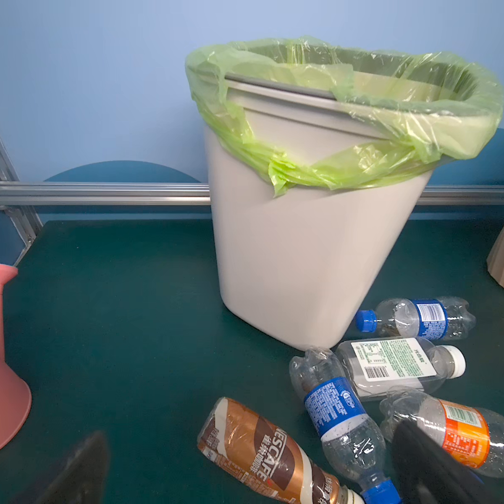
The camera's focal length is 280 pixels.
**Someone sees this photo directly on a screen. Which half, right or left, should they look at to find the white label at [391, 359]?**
right

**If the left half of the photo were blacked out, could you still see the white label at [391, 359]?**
yes

